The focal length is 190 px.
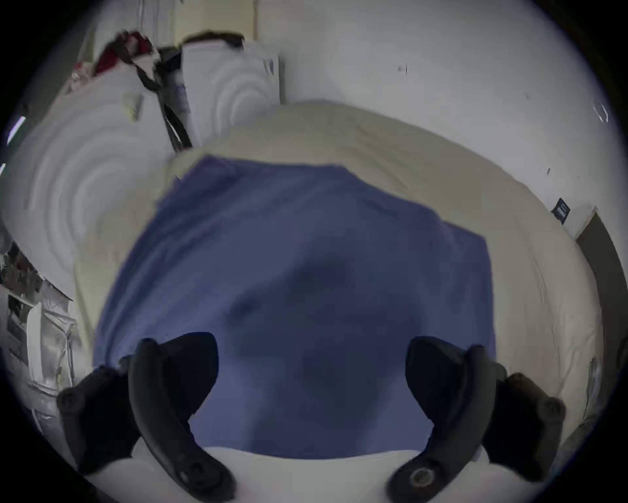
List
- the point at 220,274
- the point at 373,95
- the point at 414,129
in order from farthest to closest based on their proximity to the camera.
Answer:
the point at 373,95 > the point at 414,129 > the point at 220,274

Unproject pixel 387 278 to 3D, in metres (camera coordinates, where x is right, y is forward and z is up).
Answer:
(0.064, 0.153, -0.023)

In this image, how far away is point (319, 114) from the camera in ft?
1.429

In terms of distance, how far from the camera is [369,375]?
0.360ft

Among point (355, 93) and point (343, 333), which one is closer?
point (343, 333)

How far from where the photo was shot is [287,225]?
0.182 m

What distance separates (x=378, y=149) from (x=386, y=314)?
31.1 centimetres

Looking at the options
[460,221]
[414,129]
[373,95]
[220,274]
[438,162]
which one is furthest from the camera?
[373,95]

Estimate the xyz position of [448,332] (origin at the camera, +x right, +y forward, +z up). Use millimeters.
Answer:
(115, 122, -69)

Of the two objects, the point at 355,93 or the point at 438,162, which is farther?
the point at 355,93

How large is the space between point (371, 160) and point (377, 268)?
0.209 m

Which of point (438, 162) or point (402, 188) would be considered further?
point (438, 162)

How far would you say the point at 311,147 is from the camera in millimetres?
294

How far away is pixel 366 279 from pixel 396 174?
0.663 feet

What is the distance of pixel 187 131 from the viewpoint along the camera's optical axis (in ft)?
1.434

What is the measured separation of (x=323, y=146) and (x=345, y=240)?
0.220 m

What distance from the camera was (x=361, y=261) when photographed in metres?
0.162

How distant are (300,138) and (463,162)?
0.450 m

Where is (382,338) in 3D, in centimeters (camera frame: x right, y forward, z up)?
(5.1, 12.5, -6.5)

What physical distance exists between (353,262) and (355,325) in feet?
0.182

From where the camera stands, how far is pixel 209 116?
18.04 inches

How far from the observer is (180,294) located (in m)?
0.141

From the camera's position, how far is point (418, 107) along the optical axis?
2.004 feet
